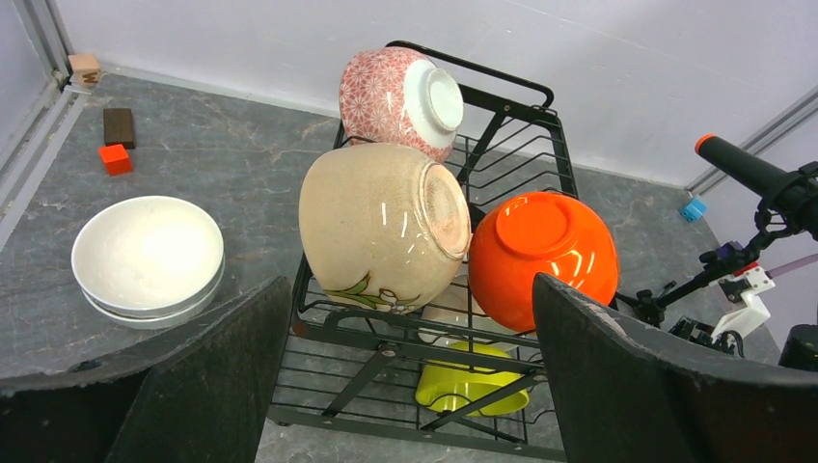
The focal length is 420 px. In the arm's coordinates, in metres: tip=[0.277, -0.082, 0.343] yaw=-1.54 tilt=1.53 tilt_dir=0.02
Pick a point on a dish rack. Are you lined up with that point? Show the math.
Dish rack: at (347, 357)
Spot straight below the gripper: (305, 448)
Offset right in the image ≈ 0.032 m
Offset up in the image ≈ 0.093 m
Image right, in the arm's axes = (cos(yaw), sin(yaw)) = (cos(-1.54), sin(-1.54)) = (0.031, -1.000)
Image up, in the arm's axes = (-sin(yaw), cos(yaw)) = (1.000, 0.031)
Move = offset right × image right + offset up × image up = 0.032 × (0.031, -1.000) + 0.093 × (1.000, 0.031) = (0.094, -0.029) m
Target = tip + move = (0.277, -0.082) + (0.094, -0.029) = (0.371, -0.111) m
Length of the move = √(0.094² + (-0.029)²) = 0.098 m
Lined up (within 0.02 m)? 0.098 ≥ 0.02, so no
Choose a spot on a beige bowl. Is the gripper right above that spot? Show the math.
Beige bowl: at (384, 226)
Spot straight below the gripper: (305, 448)
Offset right in the image ≈ 0.000 m
Offset up in the image ≈ 0.060 m
Image right, in the arm's axes = (cos(yaw), sin(yaw)) = (cos(-1.54), sin(-1.54)) = (0.031, -1.000)
Image up, in the arm's axes = (-sin(yaw), cos(yaw)) = (1.000, 0.031)
Move = offset right × image right + offset up × image up = 0.000 × (0.031, -1.000) + 0.060 × (1.000, 0.031) = (0.060, 0.002) m
Target = tip + move = (0.277, -0.082) + (0.060, 0.002) = (0.337, -0.080) m
Length of the move = √(0.060² + 0.002²) = 0.060 m
Lined up (within 0.02 m)? 0.060 ≥ 0.02, so no
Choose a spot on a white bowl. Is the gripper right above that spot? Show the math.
White bowl: at (149, 245)
Spot straight below the gripper: (305, 448)
Offset right in the image ≈ -0.177 m
Offset up in the image ≈ 0.151 m
Image right, in the arm's axes = (cos(yaw), sin(yaw)) = (cos(-1.54), sin(-1.54)) = (0.031, -1.000)
Image up, in the arm's axes = (-sin(yaw), cos(yaw)) = (1.000, 0.031)
Move = offset right × image right + offset up × image up = -0.177 × (0.031, -1.000) + 0.151 × (1.000, 0.031) = (0.146, 0.182) m
Target = tip + move = (0.277, -0.082) + (0.146, 0.182) = (0.423, 0.100) m
Length of the move = √(0.146² + 0.182²) = 0.233 m
Lined up (within 0.02 m)? 0.233 ≥ 0.02, so no
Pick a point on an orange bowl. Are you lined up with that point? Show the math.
Orange bowl: at (540, 235)
Spot straight below the gripper: (305, 448)
Offset right in the image ≈ 0.108 m
Offset up in the image ≈ 0.087 m
Image right, in the arm's axes = (cos(yaw), sin(yaw)) = (cos(-1.54), sin(-1.54)) = (0.031, -1.000)
Image up, in the arm's axes = (-sin(yaw), cos(yaw)) = (1.000, 0.031)
Move = offset right × image right + offset up × image up = 0.108 × (0.031, -1.000) + 0.087 × (1.000, 0.031) = (0.090, -0.105) m
Target = tip + move = (0.277, -0.082) + (0.090, -0.105) = (0.367, -0.187) m
Length of the move = √(0.090² + (-0.105)²) = 0.138 m
Lined up (within 0.02 m)? 0.138 ≥ 0.02, so no
